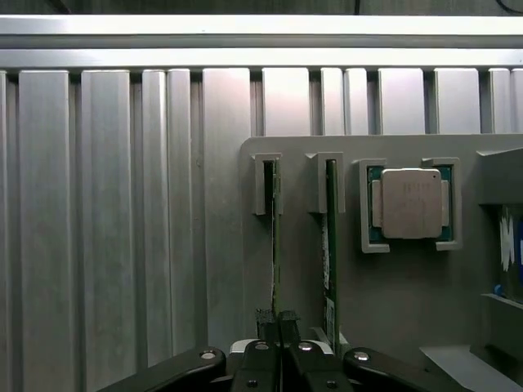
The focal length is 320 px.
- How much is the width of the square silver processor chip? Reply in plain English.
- About 3.8 cm across.
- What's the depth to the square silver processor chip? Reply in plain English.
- 19.5 cm.
